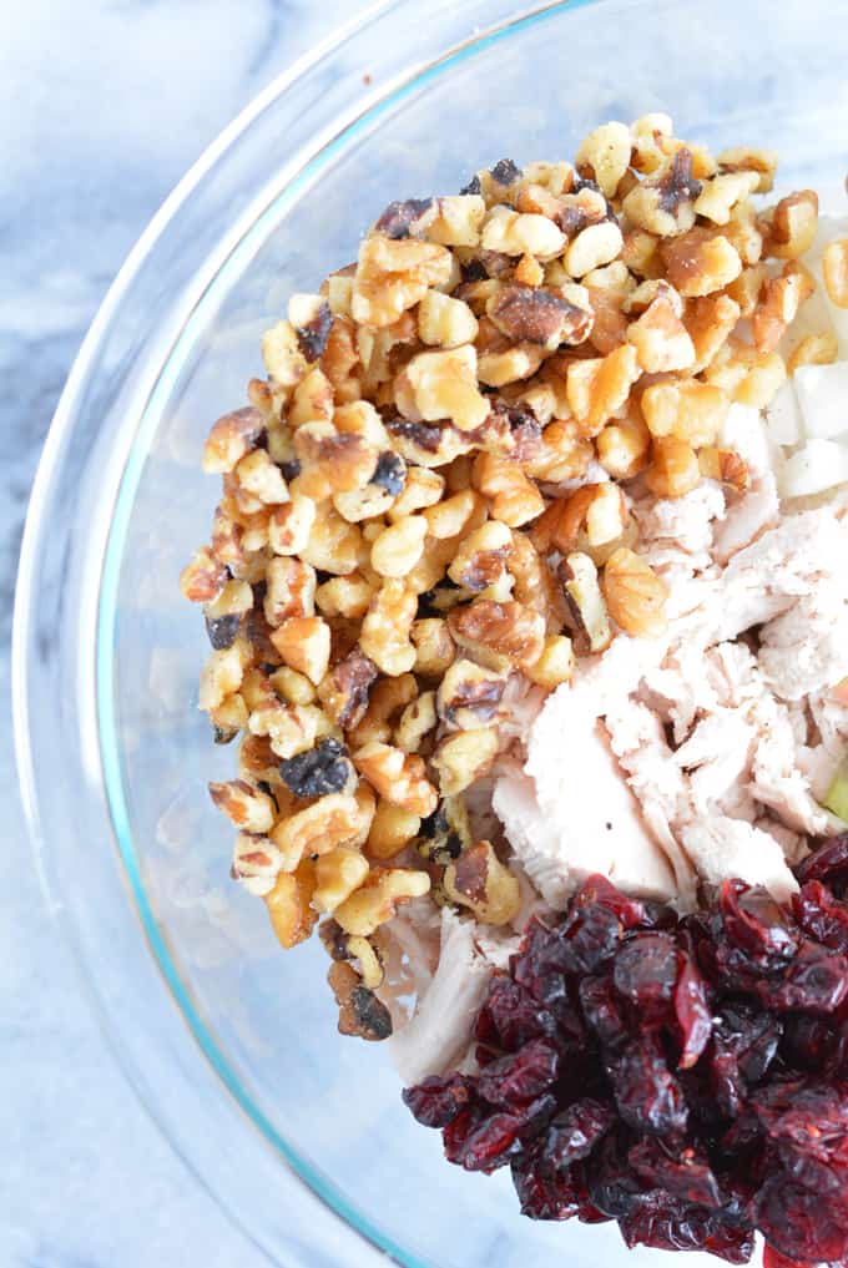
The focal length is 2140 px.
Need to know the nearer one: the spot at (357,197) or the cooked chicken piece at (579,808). the cooked chicken piece at (579,808)
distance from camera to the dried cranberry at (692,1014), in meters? 0.285 m
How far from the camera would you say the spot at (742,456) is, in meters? 0.310 m
